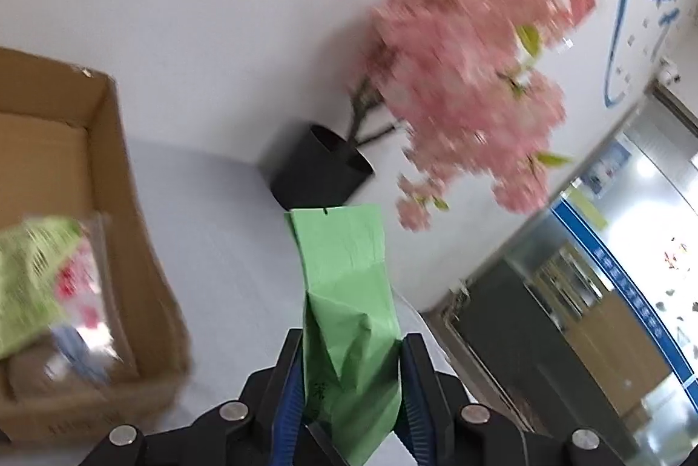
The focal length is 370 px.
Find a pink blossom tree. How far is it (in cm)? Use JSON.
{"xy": [464, 27], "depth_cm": 35.2}
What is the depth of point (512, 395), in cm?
214.9
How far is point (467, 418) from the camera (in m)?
0.07
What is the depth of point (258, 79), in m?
0.47
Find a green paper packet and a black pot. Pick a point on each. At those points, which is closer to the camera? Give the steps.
Green paper packet: at (353, 333), depth: about 11.4 cm
Black pot: at (319, 172), depth: about 54.6 cm
Depths: 11.4 < 54.6
Closer: green paper packet
